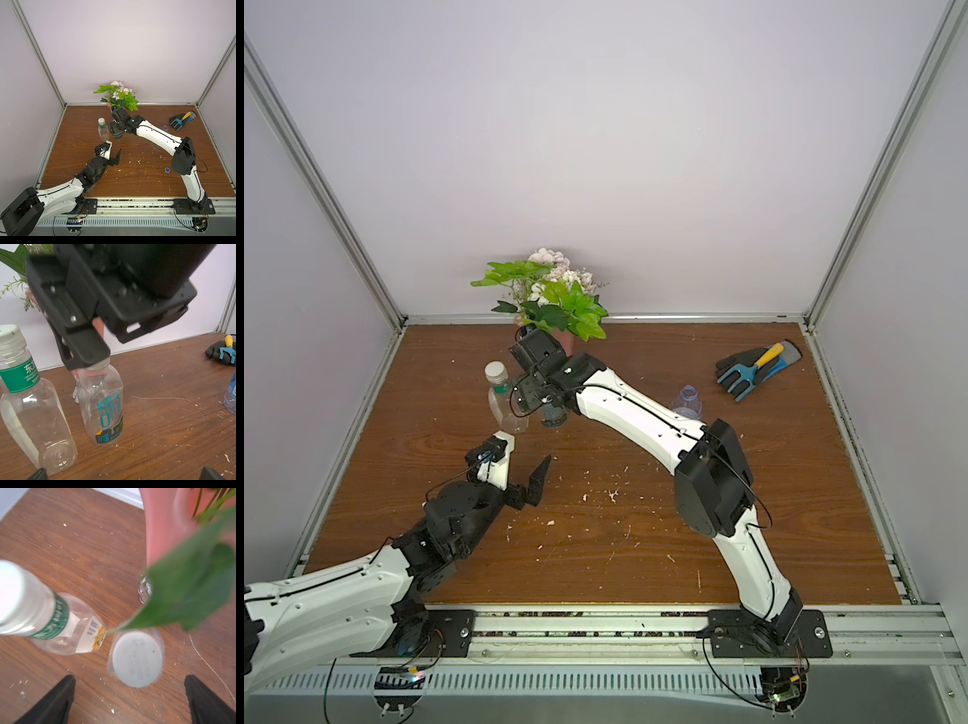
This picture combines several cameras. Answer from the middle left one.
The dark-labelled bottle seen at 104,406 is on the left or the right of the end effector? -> I'd say left.
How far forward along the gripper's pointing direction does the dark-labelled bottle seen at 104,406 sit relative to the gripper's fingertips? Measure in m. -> About 0.132 m, forward only.
